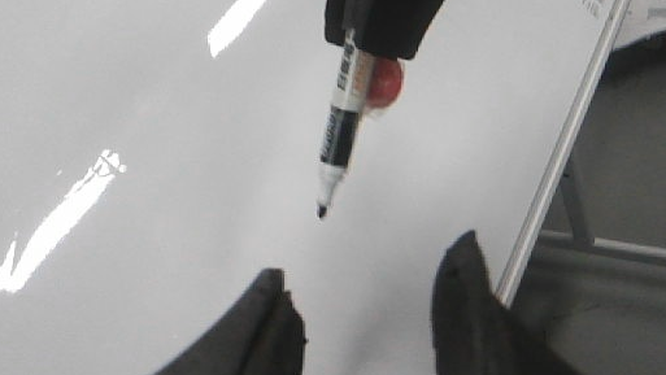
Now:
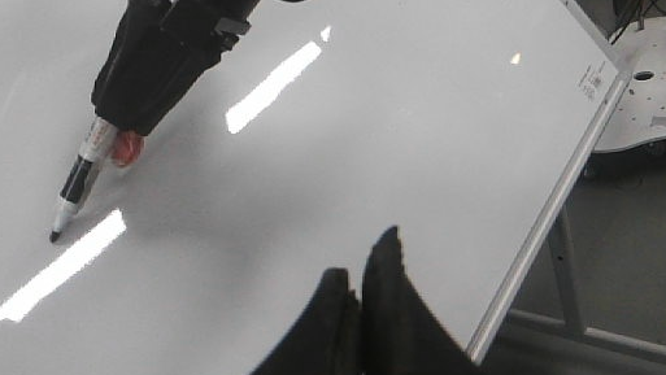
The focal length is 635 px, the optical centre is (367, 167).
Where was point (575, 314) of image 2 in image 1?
[583, 226]
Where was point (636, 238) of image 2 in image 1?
[637, 139]
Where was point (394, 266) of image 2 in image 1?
on the gripper
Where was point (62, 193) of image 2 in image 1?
moved
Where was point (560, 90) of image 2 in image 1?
[563, 12]
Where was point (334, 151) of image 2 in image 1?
hidden
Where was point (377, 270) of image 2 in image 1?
on the gripper
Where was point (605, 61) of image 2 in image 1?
out of view
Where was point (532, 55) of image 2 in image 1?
out of view
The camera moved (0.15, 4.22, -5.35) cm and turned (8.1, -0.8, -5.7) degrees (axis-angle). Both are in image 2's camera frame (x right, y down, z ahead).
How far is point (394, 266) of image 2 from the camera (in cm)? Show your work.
Match in image 1: it moves with the camera, so can't triangulate
Depth ≈ 11.4 cm
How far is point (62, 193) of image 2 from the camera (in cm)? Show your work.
Match in image 1: it moved, so can't triangulate
Depth ≈ 38.8 cm
